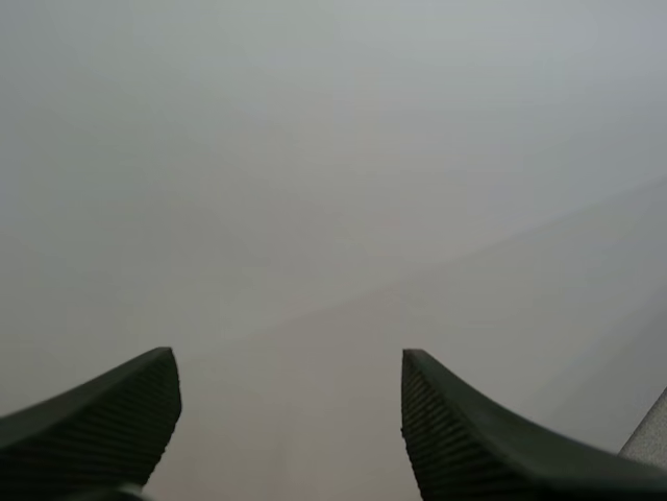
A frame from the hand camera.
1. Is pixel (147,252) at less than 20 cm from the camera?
No.
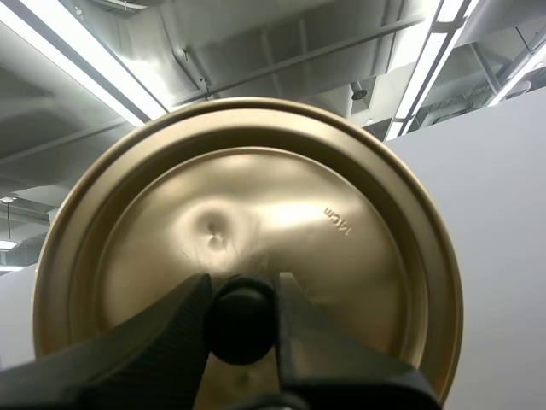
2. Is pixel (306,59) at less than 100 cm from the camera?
No.
